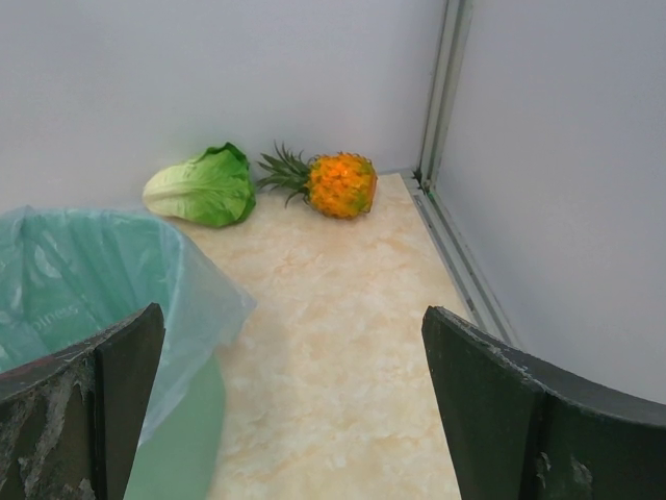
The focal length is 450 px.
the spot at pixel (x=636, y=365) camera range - 455 millimeters
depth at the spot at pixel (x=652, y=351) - 433 millimeters
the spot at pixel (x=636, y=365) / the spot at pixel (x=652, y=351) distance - 29 millimeters
